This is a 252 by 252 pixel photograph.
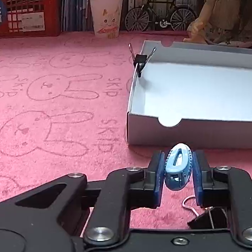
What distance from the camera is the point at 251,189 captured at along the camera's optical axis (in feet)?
0.269

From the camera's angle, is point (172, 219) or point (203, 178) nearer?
point (203, 178)

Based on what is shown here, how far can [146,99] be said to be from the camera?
0.316m

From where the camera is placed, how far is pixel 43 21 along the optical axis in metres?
0.564

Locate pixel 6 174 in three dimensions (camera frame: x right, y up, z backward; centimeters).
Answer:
(-10.9, -4.5, -22.1)

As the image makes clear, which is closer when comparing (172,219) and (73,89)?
(172,219)

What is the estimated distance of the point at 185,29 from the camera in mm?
579

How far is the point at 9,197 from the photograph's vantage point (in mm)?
200

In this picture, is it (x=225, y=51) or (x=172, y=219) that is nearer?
(x=172, y=219)

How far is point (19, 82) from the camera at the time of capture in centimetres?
37.1

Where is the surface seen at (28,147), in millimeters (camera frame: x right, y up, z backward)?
(-98, -23, -252)

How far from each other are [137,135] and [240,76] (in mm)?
231

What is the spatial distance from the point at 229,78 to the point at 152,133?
205mm

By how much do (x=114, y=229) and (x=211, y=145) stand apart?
193mm

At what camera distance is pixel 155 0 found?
0.577 meters

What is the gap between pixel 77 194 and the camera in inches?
3.60

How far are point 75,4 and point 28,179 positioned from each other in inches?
18.78
